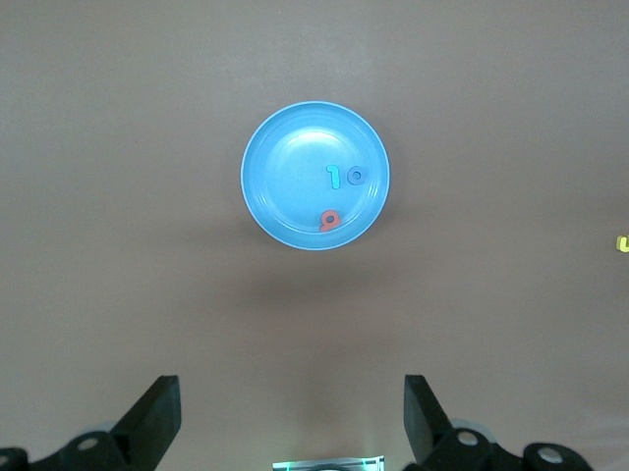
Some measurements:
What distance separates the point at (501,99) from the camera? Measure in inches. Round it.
20 inches.
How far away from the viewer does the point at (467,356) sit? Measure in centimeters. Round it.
61 centimeters.
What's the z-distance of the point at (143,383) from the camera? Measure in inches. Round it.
24 inches.
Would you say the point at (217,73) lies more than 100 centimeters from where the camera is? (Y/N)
N.
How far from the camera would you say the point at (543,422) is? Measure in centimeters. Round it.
65 centimeters.
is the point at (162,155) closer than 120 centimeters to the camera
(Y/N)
Y.
